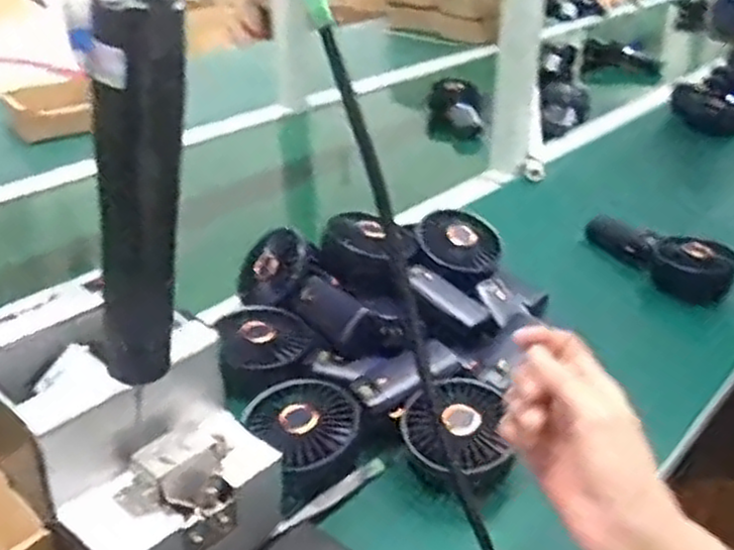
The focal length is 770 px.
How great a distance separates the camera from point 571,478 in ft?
1.422

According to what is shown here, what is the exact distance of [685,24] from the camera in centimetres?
167.0

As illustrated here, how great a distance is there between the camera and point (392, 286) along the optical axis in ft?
2.349

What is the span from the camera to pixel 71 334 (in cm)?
50.9

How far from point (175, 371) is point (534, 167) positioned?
2.215ft

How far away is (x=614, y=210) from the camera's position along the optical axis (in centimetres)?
129.5

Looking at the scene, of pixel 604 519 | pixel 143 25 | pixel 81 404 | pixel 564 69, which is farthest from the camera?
pixel 564 69

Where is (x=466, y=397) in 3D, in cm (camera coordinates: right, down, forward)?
(8.0, 9.8, 61.4)

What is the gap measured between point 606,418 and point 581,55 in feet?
3.898

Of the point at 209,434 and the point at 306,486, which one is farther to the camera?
the point at 306,486

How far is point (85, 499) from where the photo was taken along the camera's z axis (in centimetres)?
46.7

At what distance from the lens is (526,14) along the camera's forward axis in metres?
0.968

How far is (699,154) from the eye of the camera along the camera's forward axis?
3.987ft

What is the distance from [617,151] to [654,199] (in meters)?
0.121

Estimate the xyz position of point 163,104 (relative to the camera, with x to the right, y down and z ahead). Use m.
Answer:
(-0.090, -0.075, 0.347)

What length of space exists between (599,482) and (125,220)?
284mm

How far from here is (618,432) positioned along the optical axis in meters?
0.427

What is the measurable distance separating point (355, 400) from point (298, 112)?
840mm

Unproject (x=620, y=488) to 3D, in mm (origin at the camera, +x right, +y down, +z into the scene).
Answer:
(138, 117, 416)

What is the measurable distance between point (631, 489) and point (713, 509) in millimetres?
650

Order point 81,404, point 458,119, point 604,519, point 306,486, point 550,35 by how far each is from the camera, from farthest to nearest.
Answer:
point 550,35, point 458,119, point 306,486, point 81,404, point 604,519
